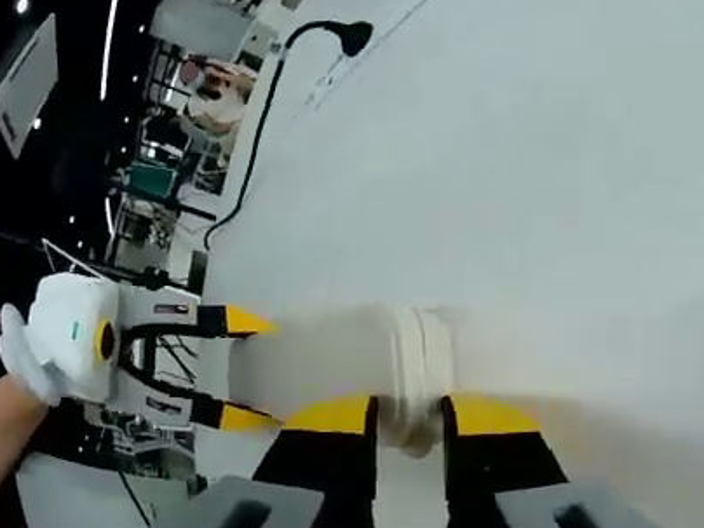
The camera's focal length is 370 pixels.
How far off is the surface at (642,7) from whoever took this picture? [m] About 0.09 meters.
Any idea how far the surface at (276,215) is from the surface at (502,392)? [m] About 0.31 meters.
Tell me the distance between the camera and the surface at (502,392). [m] About 0.12 meters.
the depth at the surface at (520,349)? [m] About 0.12 meters.
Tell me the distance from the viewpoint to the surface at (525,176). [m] About 0.13 meters.
